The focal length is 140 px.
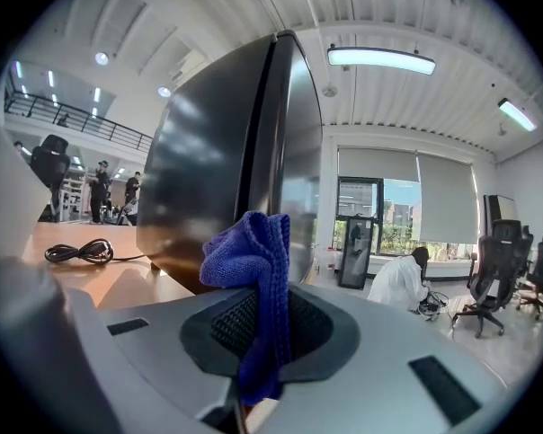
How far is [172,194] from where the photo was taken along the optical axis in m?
0.184

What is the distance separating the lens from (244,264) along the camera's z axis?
0.091 meters

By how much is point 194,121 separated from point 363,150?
3259 mm

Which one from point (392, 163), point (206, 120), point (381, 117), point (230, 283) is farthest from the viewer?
point (392, 163)

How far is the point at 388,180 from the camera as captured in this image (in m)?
2.204

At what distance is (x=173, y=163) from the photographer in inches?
6.87

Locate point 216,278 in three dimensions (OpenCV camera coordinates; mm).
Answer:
(-38, 42, 86)

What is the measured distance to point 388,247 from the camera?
2.222m

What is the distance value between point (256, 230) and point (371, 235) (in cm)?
216.9

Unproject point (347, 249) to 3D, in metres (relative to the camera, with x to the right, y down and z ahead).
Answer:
(1.126, 0.484, 1.833)

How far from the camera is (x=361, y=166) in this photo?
2.386 m

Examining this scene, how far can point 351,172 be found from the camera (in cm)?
246.7

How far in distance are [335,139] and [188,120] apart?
10.193 ft

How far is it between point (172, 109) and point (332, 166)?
2818 mm

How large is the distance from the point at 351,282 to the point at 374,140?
9.032 ft

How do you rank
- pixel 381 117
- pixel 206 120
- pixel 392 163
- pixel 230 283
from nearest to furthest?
pixel 230 283
pixel 206 120
pixel 381 117
pixel 392 163

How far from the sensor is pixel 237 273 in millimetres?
88

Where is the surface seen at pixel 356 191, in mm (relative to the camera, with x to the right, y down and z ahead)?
(1741, -514, 2485)

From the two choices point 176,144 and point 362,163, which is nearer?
point 176,144

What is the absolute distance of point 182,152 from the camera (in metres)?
0.162

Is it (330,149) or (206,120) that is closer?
(206,120)

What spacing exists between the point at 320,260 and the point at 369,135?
8.762 ft
